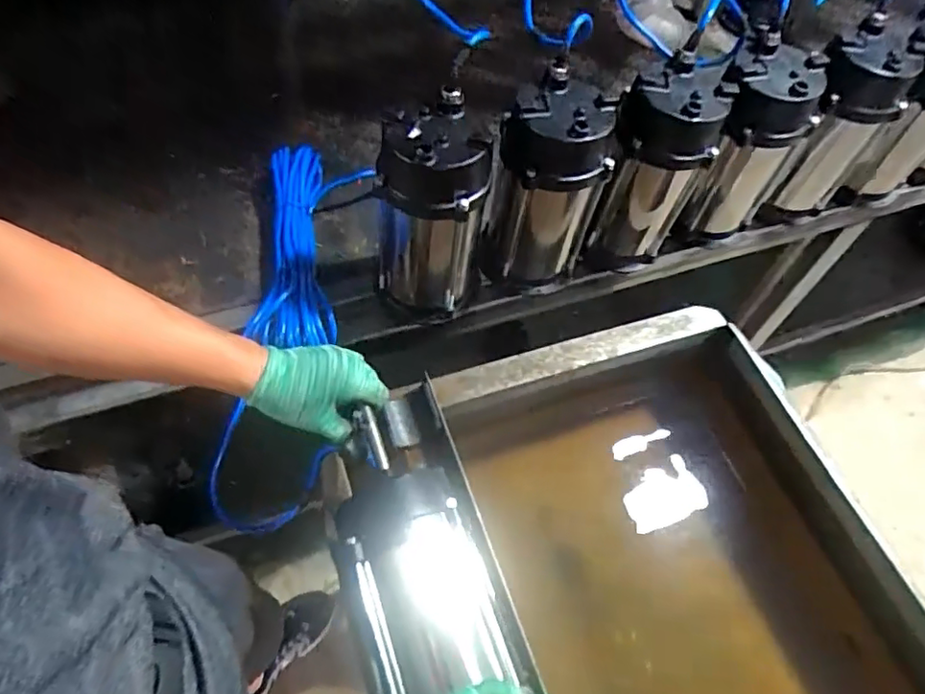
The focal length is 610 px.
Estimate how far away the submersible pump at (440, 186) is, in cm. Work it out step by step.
Edges: (446, 85), (432, 314)
Real size ~ 27.1 cm
Size in the image = sqrt((446 - 432)**2 + (314 - 85)**2) = 229 px
Distance from the camera = focal length * real size / size in the image = 610 * 27.1 / 229 = 72.2 cm
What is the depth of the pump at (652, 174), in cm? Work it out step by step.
Edges: (692, 52), (627, 272)
Real size ~ 29.9 cm
Size in the image = sqrt((692 - 627)**2 + (272 - 52)**2) = 229 px
Distance from the camera = focal length * real size / size in the image = 610 * 29.9 / 229 = 79.6 cm
